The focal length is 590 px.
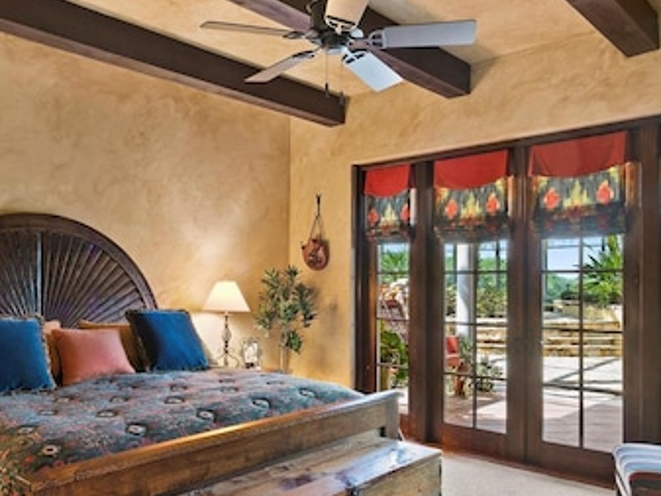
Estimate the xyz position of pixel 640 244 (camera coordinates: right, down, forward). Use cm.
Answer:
(209, -1, 421)

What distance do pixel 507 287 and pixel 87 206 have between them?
3321 millimetres

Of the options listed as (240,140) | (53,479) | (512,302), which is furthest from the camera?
(240,140)

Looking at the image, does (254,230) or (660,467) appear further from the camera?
(254,230)

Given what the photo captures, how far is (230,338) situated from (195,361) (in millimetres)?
1385

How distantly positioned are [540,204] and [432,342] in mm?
1438

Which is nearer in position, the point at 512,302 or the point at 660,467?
the point at 660,467

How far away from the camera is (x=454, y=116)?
16.4 ft

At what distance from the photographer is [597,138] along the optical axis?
4.42 meters

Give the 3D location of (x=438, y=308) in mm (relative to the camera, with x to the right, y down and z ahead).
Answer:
(912, 538, 5142)

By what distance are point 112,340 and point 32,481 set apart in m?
1.94

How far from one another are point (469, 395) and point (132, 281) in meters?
2.91

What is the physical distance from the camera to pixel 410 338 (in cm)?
525

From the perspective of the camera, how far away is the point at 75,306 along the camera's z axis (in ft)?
13.6

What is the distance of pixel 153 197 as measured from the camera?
15.8ft

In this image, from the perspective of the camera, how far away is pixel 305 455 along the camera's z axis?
2.71 m

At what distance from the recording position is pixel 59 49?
4.05 meters

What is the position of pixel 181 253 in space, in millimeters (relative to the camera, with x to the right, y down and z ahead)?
(-1308, 59, 5016)

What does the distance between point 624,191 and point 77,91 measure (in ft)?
13.0

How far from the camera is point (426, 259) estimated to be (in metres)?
5.24

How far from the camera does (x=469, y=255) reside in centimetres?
499

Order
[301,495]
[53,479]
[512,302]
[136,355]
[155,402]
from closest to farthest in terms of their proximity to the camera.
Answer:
[53,479]
[301,495]
[155,402]
[136,355]
[512,302]

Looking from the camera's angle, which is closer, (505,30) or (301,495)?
(301,495)
